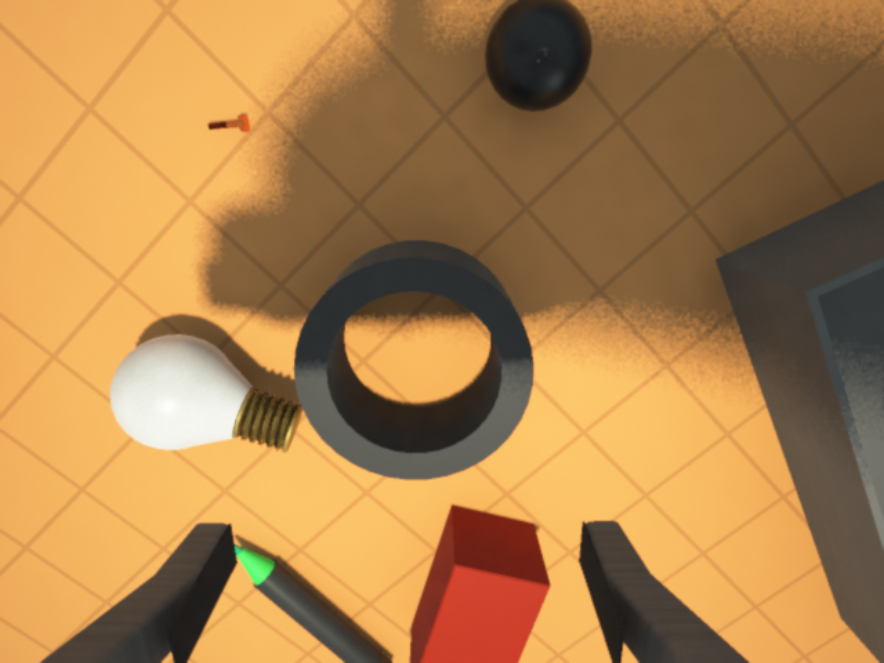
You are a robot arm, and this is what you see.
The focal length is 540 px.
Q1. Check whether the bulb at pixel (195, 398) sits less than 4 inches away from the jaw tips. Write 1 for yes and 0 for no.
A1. 0

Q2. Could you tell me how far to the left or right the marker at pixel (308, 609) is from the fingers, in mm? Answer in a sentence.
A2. The TCP must translate sideways to align with the marker at pixel (308, 609), by 70 millimetres left.

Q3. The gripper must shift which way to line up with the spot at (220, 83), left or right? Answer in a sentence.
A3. To center on the spot at (220, 83), the arm must translate left.

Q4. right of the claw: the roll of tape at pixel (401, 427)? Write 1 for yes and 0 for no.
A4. 0

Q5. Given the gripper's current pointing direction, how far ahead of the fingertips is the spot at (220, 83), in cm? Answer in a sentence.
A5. The gripper's remaining advance to be level with the spot at (220, 83) is 15.4 centimetres.

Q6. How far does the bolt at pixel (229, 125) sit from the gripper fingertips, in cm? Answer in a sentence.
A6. The bolt at pixel (229, 125) is located 20.1 centimetres from the end effector's fingertips.

